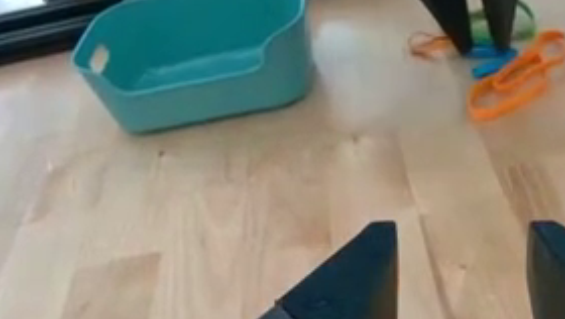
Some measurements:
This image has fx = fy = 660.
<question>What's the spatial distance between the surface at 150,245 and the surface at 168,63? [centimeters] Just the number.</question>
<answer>18.8</answer>
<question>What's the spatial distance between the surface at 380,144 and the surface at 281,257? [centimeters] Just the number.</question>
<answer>9.7</answer>
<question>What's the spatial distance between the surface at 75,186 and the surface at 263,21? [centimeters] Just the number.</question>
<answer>17.5</answer>
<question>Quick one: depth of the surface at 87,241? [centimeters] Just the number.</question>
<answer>39.7</answer>
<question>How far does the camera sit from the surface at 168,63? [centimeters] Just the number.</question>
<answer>52.3</answer>
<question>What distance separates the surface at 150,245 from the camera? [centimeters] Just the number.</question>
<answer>38.0</answer>
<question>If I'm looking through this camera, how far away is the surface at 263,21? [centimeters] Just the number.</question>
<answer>49.9</answer>
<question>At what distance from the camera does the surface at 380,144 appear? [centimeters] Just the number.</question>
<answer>39.2</answer>
